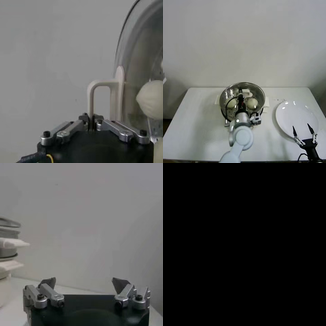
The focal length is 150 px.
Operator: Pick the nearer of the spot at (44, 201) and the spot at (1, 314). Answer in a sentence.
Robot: Looking at the spot at (44, 201) and the spot at (1, 314), the camera sits closer to the spot at (1, 314).
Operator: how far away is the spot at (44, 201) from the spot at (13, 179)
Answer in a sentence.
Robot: The spot at (13, 179) and the spot at (44, 201) are 18.8 cm apart.
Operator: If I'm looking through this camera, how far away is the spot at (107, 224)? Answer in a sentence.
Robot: The camera sees the spot at (107, 224) at a depth of 68.2 cm.
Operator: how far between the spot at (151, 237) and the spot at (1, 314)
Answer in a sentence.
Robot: As the crow flies, the spot at (151, 237) to the spot at (1, 314) is 63.9 cm.
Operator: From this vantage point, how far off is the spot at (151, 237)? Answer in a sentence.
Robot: Measured from the camera, the spot at (151, 237) is 67.3 cm away.
